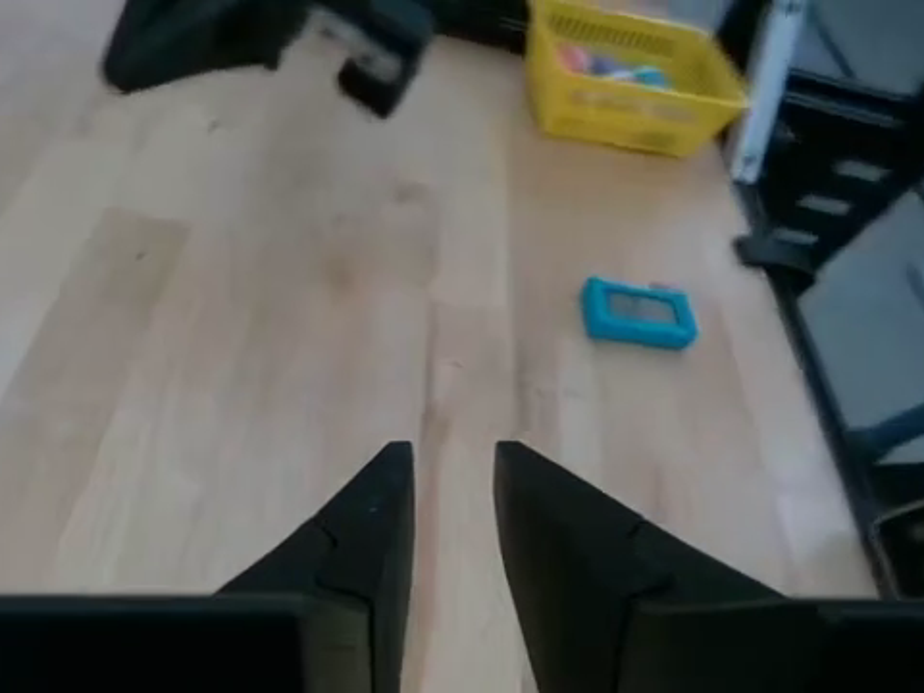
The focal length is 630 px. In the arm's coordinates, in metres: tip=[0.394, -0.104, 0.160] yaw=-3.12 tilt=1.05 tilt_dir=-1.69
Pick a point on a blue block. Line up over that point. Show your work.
Blue block: pixel (667, 335)
Spot straight below the gripper: (322, 669)
Error right in the picture ≈ 0.181 m
Error up in the picture ≈ 0.175 m
Picture right, in the arm's axes = (cos(yaw), sin(yaw)) = (cos(-3.12), sin(-3.12)) = (-1.000, -0.022)
Picture up, in the arm's axes = (-sin(yaw), cos(yaw)) = (0.022, -1.000)
Move = error right × picture right + error up × picture up = 0.181 × (-1.000, -0.022) + 0.175 × (0.022, -1.000) = (-0.177, -0.179) m
Goal = tip + move = (0.394, -0.104) + (-0.177, -0.179) = (0.217, -0.283) m
Distance to move = √((-0.177)² + (-0.179)²) = 0.252 m
Lined up before moving (within 0.02 m)? 0.252 ≥ 0.02, so no
